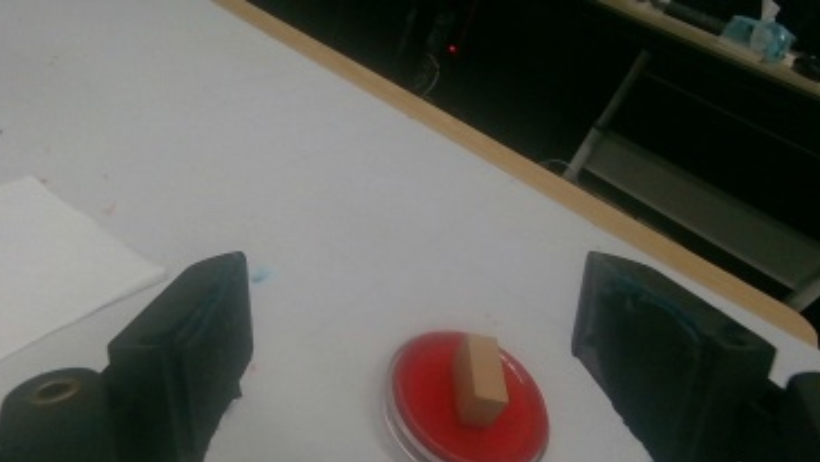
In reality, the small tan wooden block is 2.0 cm wide.
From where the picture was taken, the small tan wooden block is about 21.0 cm away.
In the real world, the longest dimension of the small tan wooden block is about 4.0 cm.
